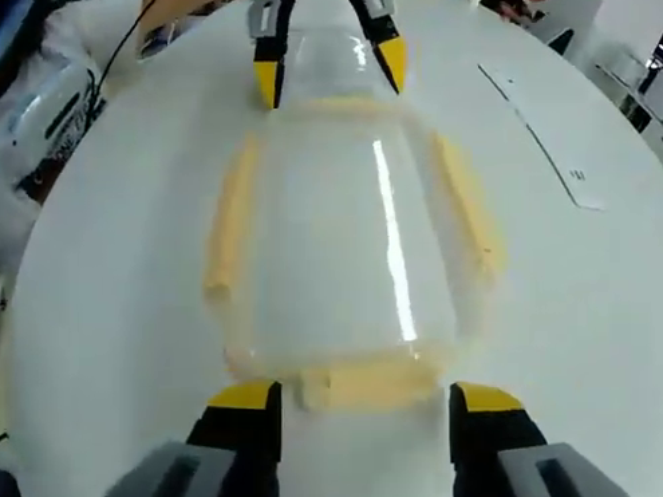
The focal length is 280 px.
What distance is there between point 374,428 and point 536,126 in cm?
35.8

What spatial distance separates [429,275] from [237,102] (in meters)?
0.240

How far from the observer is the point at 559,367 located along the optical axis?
12.2cm

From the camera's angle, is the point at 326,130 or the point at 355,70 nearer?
the point at 326,130

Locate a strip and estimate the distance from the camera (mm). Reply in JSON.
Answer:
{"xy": [551, 138], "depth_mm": 246}

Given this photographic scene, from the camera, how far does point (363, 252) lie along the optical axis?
6.40 inches

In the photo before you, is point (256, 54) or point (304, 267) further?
point (256, 54)

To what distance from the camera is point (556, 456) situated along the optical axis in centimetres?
4.1

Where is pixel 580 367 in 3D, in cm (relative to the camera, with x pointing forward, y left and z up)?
(12.0, -16.2, -7.8)

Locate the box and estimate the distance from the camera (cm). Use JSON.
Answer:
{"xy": [350, 232], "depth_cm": 16.9}

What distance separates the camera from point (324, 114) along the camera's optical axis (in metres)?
0.232

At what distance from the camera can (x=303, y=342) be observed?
0.450ft

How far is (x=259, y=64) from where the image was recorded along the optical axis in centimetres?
19.1

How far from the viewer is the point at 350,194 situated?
0.184 meters

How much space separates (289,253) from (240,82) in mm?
234

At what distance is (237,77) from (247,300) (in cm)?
27.3

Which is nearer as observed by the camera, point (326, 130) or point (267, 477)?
point (267, 477)

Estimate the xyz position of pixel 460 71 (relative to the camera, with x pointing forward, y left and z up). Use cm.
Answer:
(31.4, -17.3, 25.5)

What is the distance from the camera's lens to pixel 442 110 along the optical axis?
0.247 m
